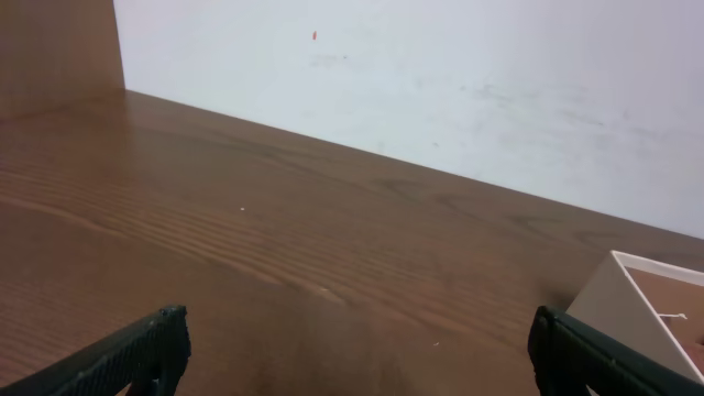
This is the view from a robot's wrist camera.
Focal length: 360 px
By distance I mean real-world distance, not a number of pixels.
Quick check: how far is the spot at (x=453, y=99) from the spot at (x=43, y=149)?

It comes to 22.0 in.

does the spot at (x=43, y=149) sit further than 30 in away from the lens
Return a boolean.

False

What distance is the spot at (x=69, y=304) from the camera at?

About 10.7 in.

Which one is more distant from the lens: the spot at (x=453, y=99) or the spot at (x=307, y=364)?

The spot at (x=453, y=99) is deeper.

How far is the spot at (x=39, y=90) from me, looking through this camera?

The depth is 20.4 in.

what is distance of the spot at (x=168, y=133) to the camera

Estimated at 21.3 in.

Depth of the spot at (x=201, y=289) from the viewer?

The spot at (x=201, y=289) sits about 12.1 in away.

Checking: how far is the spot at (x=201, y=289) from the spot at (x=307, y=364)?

Roughly 4.5 in in a straight line.

